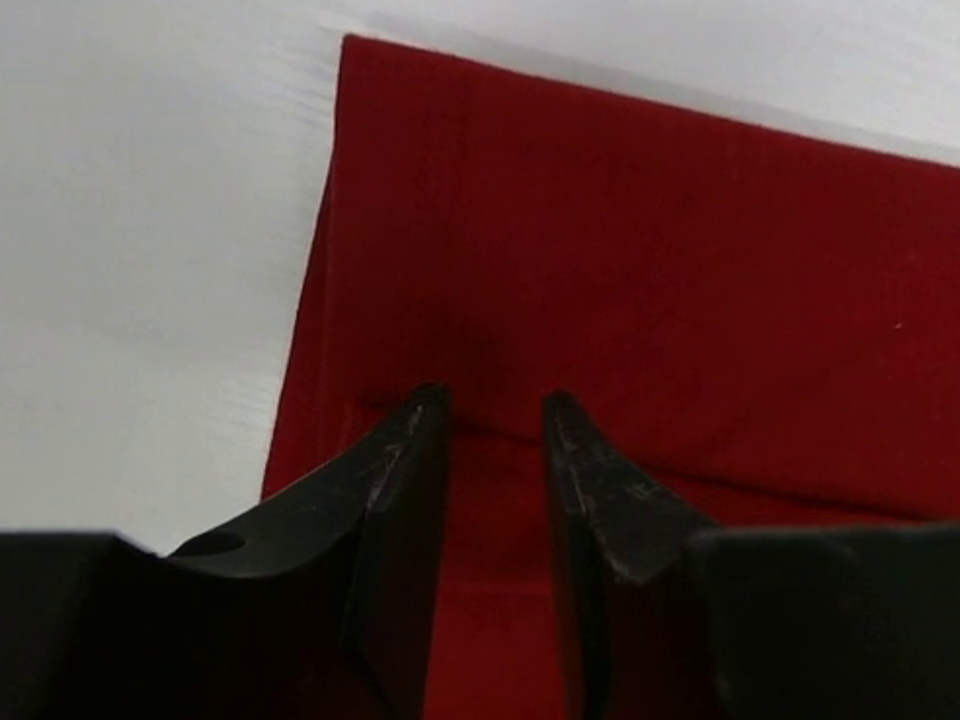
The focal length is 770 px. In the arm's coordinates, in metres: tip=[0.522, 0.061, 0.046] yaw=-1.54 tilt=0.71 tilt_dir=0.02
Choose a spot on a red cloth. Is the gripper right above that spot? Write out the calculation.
Red cloth: at (820, 332)
Spot straight below the gripper: (497, 369)
Offset right in the image ≈ 0.071 m
Offset up in the image ≈ 0.008 m
Image right, in the arm's axes = (cos(yaw), sin(yaw)) = (cos(-1.54), sin(-1.54)) = (0.031, -1.000)
Image up, in the arm's axes = (-sin(yaw), cos(yaw)) = (1.000, 0.031)
Move = offset right × image right + offset up × image up = 0.071 × (0.031, -1.000) + 0.008 × (1.000, 0.031) = (0.010, -0.071) m
Target = tip + move = (0.522, 0.061) + (0.010, -0.071) = (0.532, -0.010) m
Distance to move = √(0.010² + (-0.071)²) = 0.072 m
Lined up (within 0.02 m)? 0.072 ≥ 0.02, so no
